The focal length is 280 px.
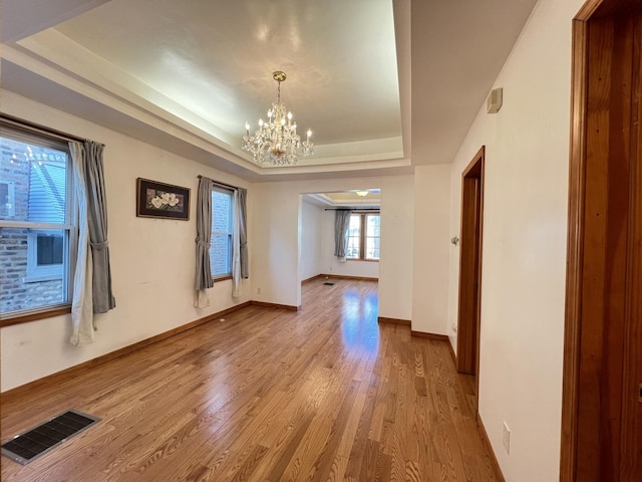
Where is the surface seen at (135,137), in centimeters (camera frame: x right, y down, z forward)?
(-198, -111, 304)

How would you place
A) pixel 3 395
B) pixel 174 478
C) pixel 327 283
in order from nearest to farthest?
pixel 174 478 < pixel 3 395 < pixel 327 283

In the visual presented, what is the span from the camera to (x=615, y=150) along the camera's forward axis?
920 mm

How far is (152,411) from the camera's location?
7.05ft

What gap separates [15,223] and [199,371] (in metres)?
1.94

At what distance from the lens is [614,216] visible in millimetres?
923

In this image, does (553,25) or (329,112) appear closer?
(553,25)

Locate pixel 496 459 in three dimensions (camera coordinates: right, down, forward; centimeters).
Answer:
(104, 129, 168)

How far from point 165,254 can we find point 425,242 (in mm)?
3332

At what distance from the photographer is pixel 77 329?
99.9 inches

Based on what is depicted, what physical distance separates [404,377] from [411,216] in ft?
7.63

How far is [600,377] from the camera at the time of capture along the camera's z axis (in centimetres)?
94

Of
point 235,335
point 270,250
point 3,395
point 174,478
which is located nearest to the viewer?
point 174,478

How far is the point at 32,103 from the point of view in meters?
2.28

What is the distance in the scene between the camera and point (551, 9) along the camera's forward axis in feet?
3.86

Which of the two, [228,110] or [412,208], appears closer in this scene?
[228,110]

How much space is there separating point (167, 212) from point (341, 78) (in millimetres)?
2527

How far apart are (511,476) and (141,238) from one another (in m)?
3.68

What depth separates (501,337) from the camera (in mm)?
1675

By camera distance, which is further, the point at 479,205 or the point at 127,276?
the point at 127,276

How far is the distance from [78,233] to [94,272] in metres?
0.38

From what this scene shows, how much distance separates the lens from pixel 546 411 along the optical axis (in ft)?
3.77

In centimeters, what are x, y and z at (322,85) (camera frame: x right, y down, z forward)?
(1, -149, 272)
